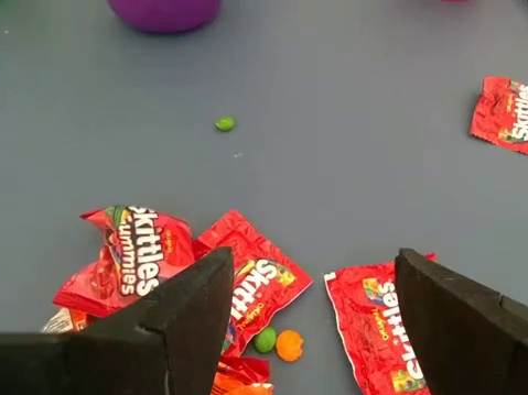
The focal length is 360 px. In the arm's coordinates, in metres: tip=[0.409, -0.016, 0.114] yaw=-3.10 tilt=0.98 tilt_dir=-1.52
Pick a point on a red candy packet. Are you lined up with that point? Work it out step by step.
Red candy packet: pixel (518, 114)
Spot straight below the gripper: (302, 349)
Offset right in the picture ≈ 0.190 m
Offset up in the picture ≈ 0.190 m
Picture right, in the arm's axes = (cos(yaw), sin(yaw)) = (cos(-3.10), sin(-3.10)) = (-0.999, -0.042)
Picture up, in the arm's axes = (-sin(yaw), cos(yaw)) = (0.042, -0.999)
Move = offset right × picture right + offset up × picture up = 0.190 × (-0.999, -0.042) + 0.190 × (0.042, -0.999) = (-0.182, -0.198) m
New position = tip + move = (0.409, -0.016) + (-0.182, -0.198) = (0.227, -0.214) m
Length of the move = √((-0.182)² + (-0.198)²) = 0.269 m
Lined up (within 0.02 m)? 0.269 ≥ 0.02, so no
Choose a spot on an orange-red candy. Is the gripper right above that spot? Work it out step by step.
Orange-red candy: pixel (290, 340)
Spot straight below the gripper: (302, 349)
Offset right in the picture ≈ -0.007 m
Offset up in the picture ≈ 0.004 m
Picture right, in the arm's axes = (cos(yaw), sin(yaw)) = (cos(-3.10), sin(-3.10)) = (-0.999, -0.042)
Picture up, in the arm's axes = (-sin(yaw), cos(yaw)) = (0.042, -0.999)
Move = offset right × picture right + offset up × picture up = -0.007 × (-0.999, -0.042) + 0.004 × (0.042, -0.999) = (0.007, -0.004) m
New position = tip + move = (0.409, -0.016) + (0.007, -0.004) = (0.416, -0.020) m
Length of the move = √(0.007² + (-0.004)²) = 0.008 m
Lined up (within 0.02 m)? 0.008 < 0.02, so yes
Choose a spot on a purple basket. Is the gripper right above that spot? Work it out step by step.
Purple basket: pixel (153, 15)
Spot straight below the gripper: (302, 349)
Offset right in the picture ≈ -0.134 m
Offset up in the picture ≈ 0.281 m
Picture right, in the arm's axes = (cos(yaw), sin(yaw)) = (cos(-3.10), sin(-3.10)) = (-0.999, -0.042)
Picture up, in the arm's axes = (-sin(yaw), cos(yaw)) = (0.042, -0.999)
Move = offset right × picture right + offset up × picture up = -0.134 × (-0.999, -0.042) + 0.281 × (0.042, -0.999) = (0.146, -0.275) m
New position = tip + move = (0.409, -0.016) + (0.146, -0.275) = (0.555, -0.291) m
Length of the move = √(0.146² + (-0.275)²) = 0.311 m
Lined up (within 0.02 m)? 0.311 ≥ 0.02, so no
